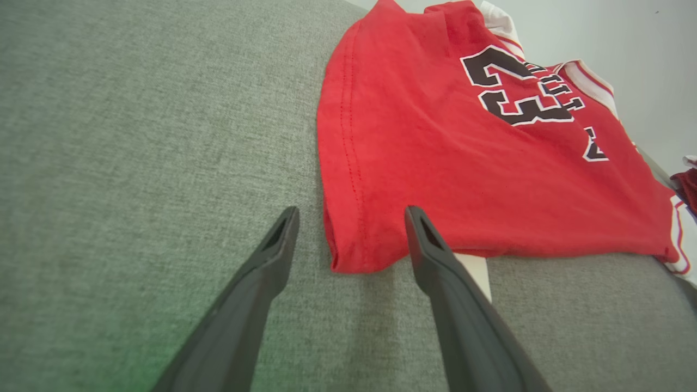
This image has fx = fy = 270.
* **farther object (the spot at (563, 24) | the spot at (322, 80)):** spot at (563, 24)
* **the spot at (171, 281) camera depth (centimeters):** 8.1
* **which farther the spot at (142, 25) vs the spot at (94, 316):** spot at (142, 25)
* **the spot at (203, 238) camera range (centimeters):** 9.0
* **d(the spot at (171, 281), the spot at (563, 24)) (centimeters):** 74.1
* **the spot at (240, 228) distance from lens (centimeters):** 9.6
